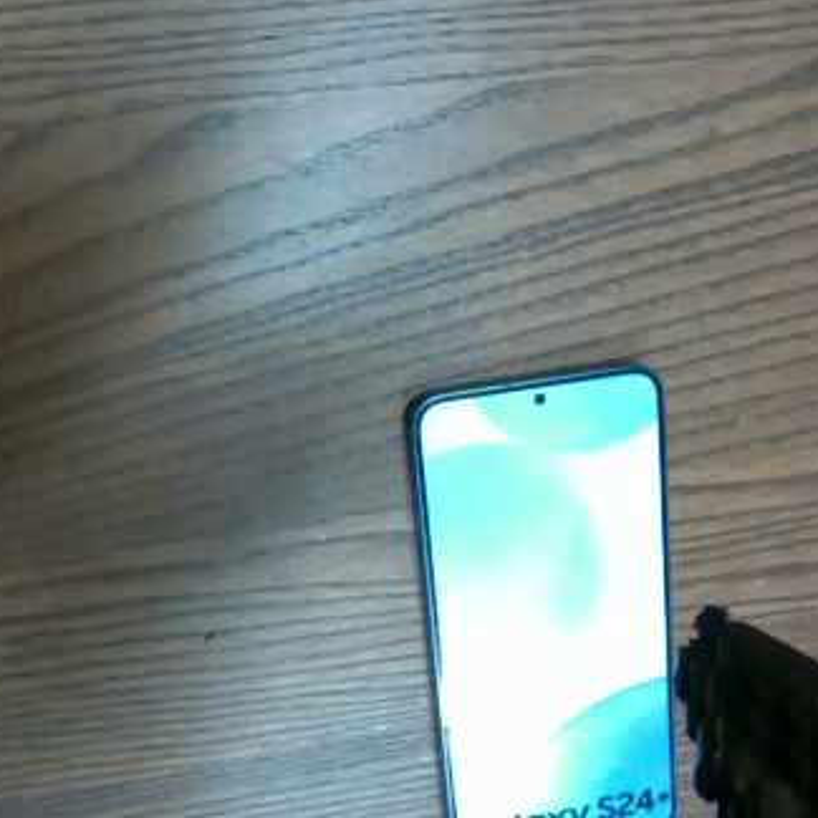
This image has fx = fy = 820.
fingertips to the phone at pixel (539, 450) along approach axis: 13.2 centimeters
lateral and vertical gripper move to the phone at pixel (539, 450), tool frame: 6.8 centimeters right / 5.4 centimeters down
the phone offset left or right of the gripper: 6.8 centimeters right
